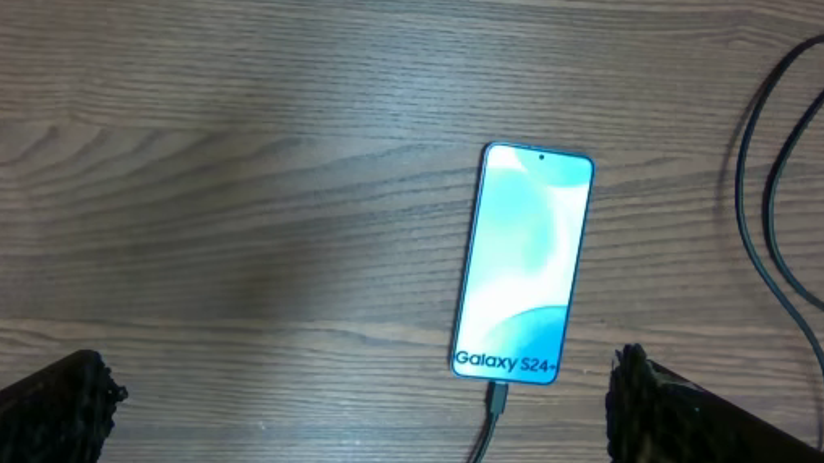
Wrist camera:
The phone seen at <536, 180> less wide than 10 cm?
yes
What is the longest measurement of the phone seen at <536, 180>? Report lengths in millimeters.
about 157 mm
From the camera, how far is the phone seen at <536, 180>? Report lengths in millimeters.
about 343 mm
